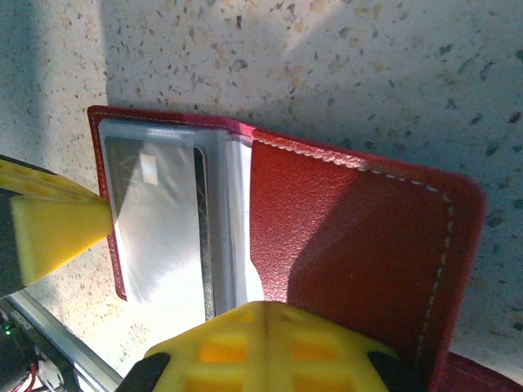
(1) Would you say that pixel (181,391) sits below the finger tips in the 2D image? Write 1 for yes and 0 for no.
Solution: 1
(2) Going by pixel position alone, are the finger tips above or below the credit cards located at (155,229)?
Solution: below
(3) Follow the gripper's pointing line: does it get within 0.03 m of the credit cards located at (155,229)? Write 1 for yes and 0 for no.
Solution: 0
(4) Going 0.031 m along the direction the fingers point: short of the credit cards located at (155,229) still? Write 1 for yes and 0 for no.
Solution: 1
